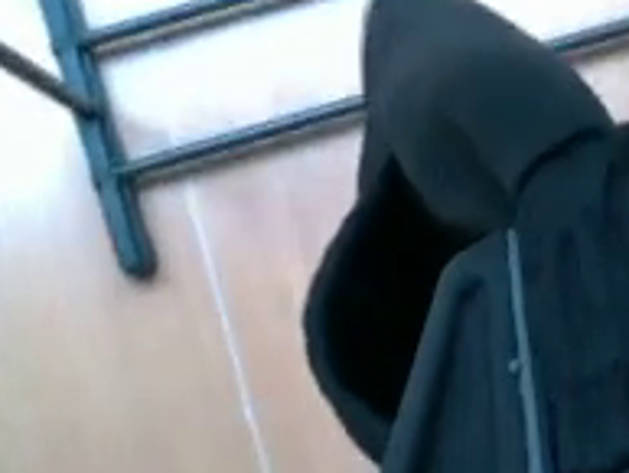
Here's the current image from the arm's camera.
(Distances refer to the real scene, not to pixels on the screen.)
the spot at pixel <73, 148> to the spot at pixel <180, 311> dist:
0.2 m
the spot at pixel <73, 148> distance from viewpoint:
1.3 m
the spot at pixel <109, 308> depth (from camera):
1.3 m
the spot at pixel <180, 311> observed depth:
1.3 m
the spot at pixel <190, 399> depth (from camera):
1.3 m
